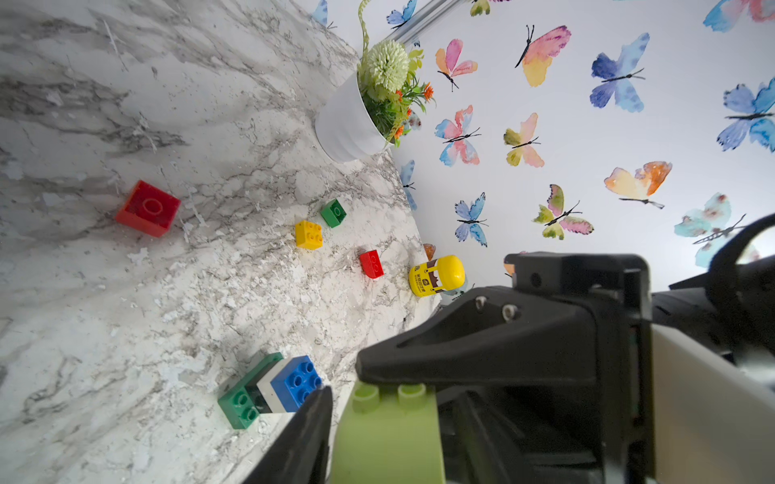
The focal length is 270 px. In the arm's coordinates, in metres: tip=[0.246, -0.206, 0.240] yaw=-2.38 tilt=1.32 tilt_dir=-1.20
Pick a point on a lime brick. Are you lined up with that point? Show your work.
Lime brick: at (390, 436)
Where the gripper would land if lowered vertically: (391, 400)
Error right in the picture ≈ -0.016 m
Error up in the picture ≈ -0.011 m
Picture right, in the arm's axes = (cos(yaw), sin(yaw)) = (cos(-2.38), sin(-2.38)) = (-0.724, -0.690)
Picture up, in the arm's axes = (-sin(yaw), cos(yaw)) = (0.690, -0.724)
Move = error right * picture right + error up * picture up = -0.016 * (-0.724, -0.690) + (-0.011) * (0.690, -0.724) = (0.004, 0.019) m
Goal = tip + move = (0.246, -0.206) + (0.004, 0.019) = (0.250, -0.187) m
Distance to move = sqrt(0.004^2 + 0.019^2) = 0.019 m
Lined up (within 0.02 m)? 0.019 < 0.02, so yes
